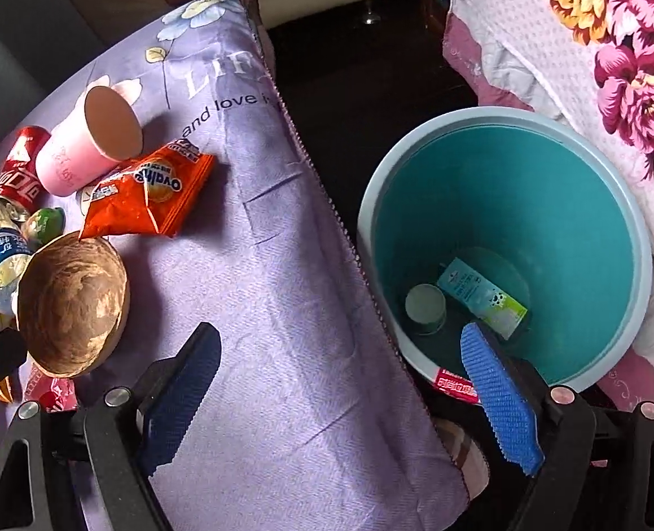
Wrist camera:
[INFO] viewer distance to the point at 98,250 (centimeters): 20.6
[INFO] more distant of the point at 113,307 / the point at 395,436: point at 113,307
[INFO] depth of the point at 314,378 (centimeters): 16.2
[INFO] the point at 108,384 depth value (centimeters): 18.6
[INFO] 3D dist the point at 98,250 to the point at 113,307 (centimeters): 4.1
